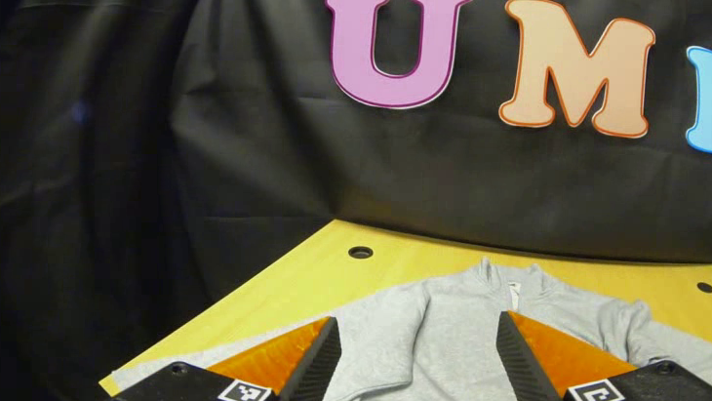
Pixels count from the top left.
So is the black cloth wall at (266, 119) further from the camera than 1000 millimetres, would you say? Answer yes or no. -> no
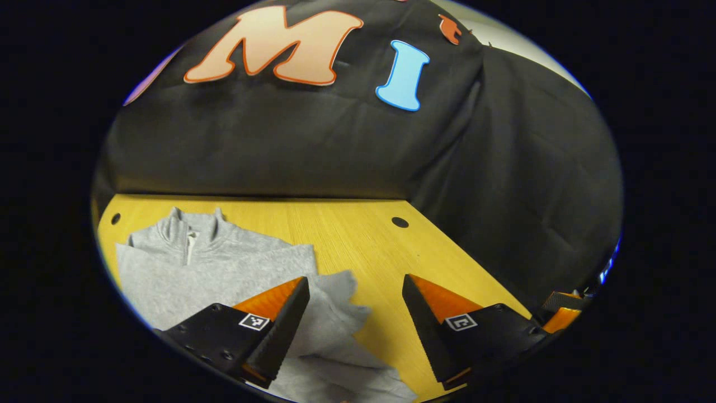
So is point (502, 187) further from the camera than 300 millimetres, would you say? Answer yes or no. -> yes
